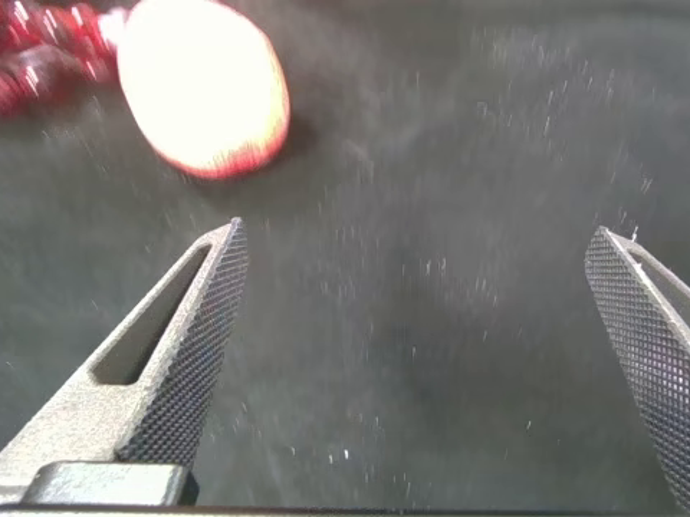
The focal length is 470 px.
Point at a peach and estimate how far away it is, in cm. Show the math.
Location: (206, 86)
Edges: (129, 104), (280, 62)
Apparent span = sqrt((280 - 129)^2 + (104 - 62)^2) = 157 px
Real span ≈ 6.4 cm
Depth = focal length * real span / apparent span = 470 * 6.4 / 157 = 19.2 cm
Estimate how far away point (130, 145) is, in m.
0.237
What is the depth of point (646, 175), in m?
0.230
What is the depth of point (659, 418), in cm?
9.6
